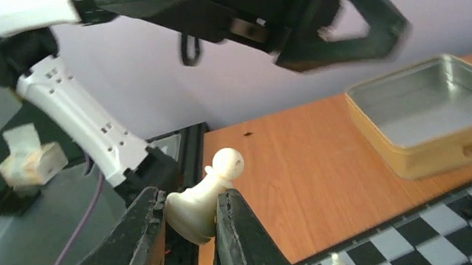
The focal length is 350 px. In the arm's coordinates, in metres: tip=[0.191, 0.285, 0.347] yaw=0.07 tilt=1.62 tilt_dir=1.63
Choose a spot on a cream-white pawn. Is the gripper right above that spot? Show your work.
Cream-white pawn: pixel (204, 205)
Spot straight below the gripper: (195, 202)
Gap right in the image: about 0.004 m
Gap up in the image: about -0.006 m
Image right, in the arm's axes = (cos(yaw), sin(yaw)) = (cos(0.07), sin(0.07)) = (0.998, 0.070)
Image up, in the arm's axes = (-sin(yaw), cos(yaw)) = (-0.070, 0.998)
Move = gap right * image right + gap up * image up = 0.004 * (0.998, 0.070) + (-0.006) * (-0.070, 0.998) = (0.004, -0.006) m
New position = tip + move = (0.191, 0.285) + (0.004, -0.006) = (0.195, 0.279) m
Length of the move = sqrt(0.004^2 + (-0.006)^2) = 0.007 m
Lined up (within 0.02 m)? 0.007 < 0.02, so yes
